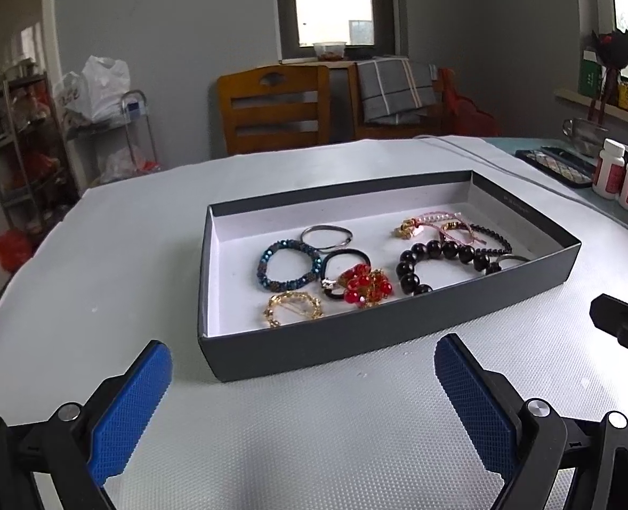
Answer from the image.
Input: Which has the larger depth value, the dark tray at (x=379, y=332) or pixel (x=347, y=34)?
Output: pixel (x=347, y=34)
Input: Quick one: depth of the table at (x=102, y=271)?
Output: around 28.4 cm
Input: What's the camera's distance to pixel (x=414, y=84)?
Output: around 105.8 cm
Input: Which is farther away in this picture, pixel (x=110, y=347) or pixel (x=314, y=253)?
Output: pixel (x=314, y=253)
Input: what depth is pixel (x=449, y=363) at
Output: around 9.8 cm
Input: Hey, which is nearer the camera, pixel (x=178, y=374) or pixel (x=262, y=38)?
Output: pixel (x=178, y=374)
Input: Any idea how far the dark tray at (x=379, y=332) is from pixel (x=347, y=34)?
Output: around 139.2 cm
